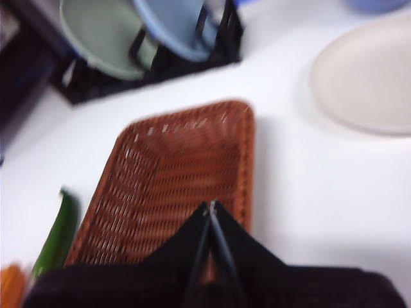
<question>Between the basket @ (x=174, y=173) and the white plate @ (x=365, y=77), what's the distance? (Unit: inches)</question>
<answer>10.9 inches</answer>
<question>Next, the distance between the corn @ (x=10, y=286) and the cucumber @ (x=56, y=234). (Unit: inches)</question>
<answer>3.0 inches</answer>
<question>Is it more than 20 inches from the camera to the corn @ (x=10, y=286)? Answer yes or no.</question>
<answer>no</answer>
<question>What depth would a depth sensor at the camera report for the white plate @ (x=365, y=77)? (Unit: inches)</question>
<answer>14.6 inches</answer>
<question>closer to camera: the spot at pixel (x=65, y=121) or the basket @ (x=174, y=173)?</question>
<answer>the basket @ (x=174, y=173)</answer>
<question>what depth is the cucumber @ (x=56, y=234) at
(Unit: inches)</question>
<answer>14.4 inches</answer>
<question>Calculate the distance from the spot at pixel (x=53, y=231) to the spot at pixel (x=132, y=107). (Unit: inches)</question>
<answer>10.5 inches</answer>
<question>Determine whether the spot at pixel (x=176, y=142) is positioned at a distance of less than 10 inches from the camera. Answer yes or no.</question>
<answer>no</answer>
